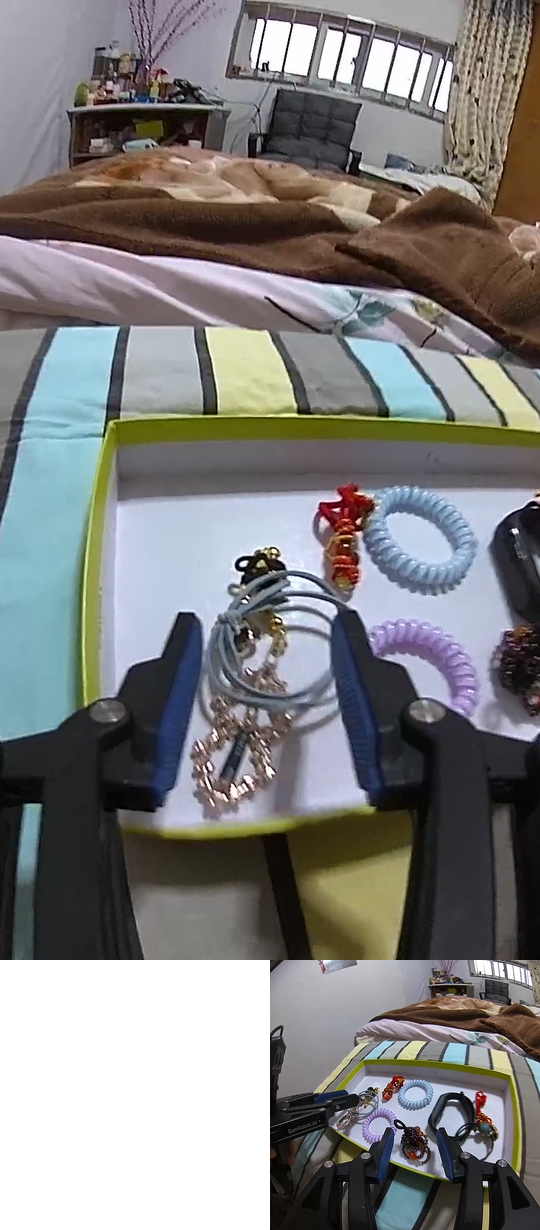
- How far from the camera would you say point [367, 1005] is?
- 114.4 cm
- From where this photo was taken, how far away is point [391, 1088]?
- 20.5 cm
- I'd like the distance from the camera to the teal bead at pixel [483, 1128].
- 12.0 cm
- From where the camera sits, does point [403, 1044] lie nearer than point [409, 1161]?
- No
